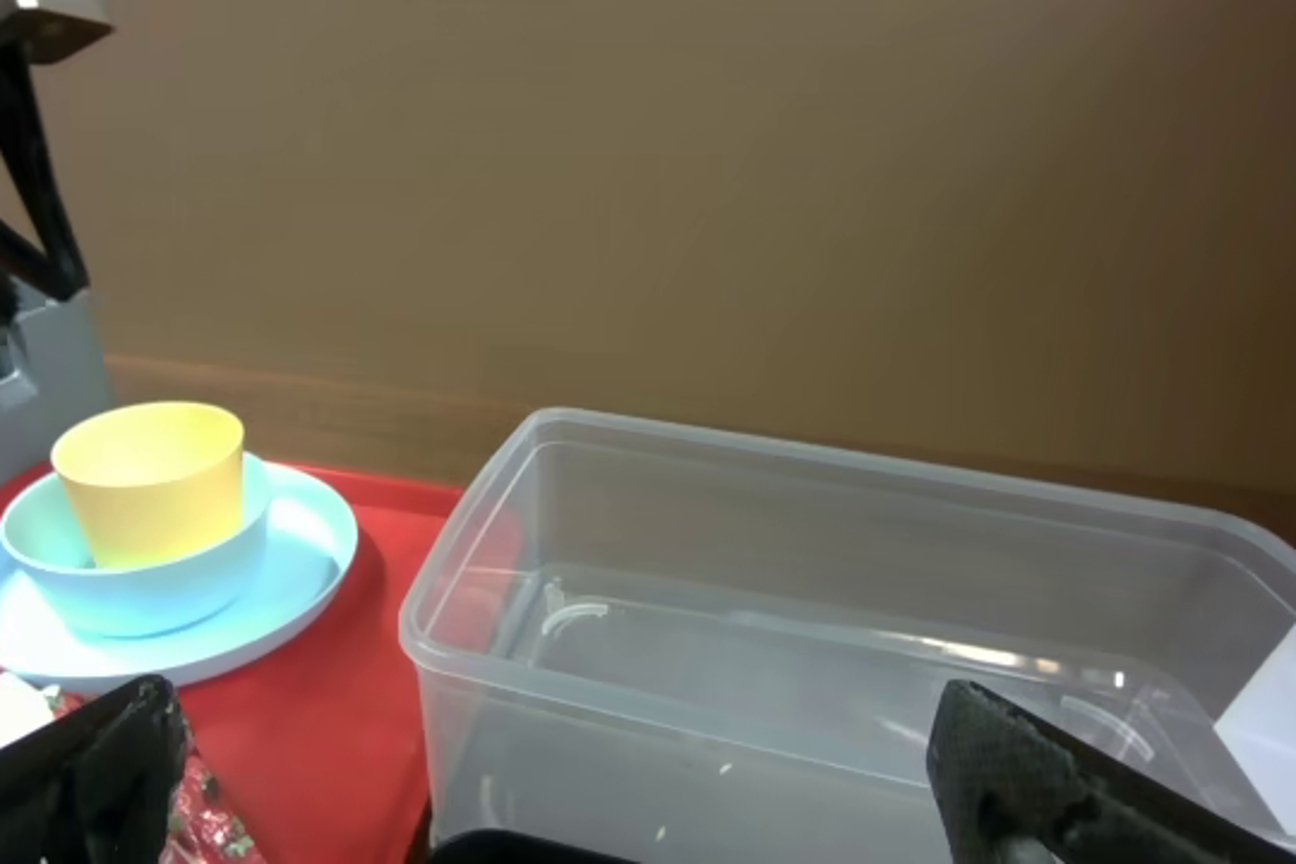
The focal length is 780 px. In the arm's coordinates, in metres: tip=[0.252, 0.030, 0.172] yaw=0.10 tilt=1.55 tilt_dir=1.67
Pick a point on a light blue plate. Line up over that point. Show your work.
Light blue plate: at (6, 625)
Going straight down, the gripper lands: below the picture
Gap right in the picture ~ -0.238 m
Gap up in the picture ~ 0.205 m
Picture right, in the arm's axes = (cos(yaw), sin(yaw)) = (cos(0.10), sin(0.10)) = (0.995, 0.100)
Picture up, in the arm's axes = (-sin(yaw), cos(yaw)) = (-0.100, 0.995)
Move = gap right * picture right + gap up * picture up = -0.238 * (0.995, 0.100) + 0.205 * (-0.100, 0.995) = (-0.257, 0.180) m
Goal = tip + move = (0.252, 0.030) + (-0.257, 0.180) = (-0.005, 0.210) m
Distance to move = sqrt((-0.257)**2 + 0.180**2) = 0.314 m
Lined up already (within 0.02 m)? 0.314 >= 0.02, so no
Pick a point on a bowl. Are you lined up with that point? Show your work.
Bowl: at (114, 601)
Going straight down, the gripper lands: below the picture
Gap right in the picture ~ -0.176 m
Gap up in the picture ~ 0.191 m
Picture right, in the arm's axes = (cos(yaw), sin(yaw)) = (cos(0.10), sin(0.10)) = (0.995, 0.100)
Picture up, in the arm's axes = (-sin(yaw), cos(yaw)) = (-0.100, 0.995)
Move = gap right * picture right + gap up * picture up = -0.176 * (0.995, 0.100) + 0.191 * (-0.100, 0.995) = (-0.194, 0.172) m
Goal = tip + move = (0.252, 0.030) + (-0.194, 0.172) = (0.058, 0.202) m
Distance to move = sqrt((-0.194)**2 + 0.172**2) = 0.259 m
Lined up (within 0.02 m)? 0.259 >= 0.02, so no
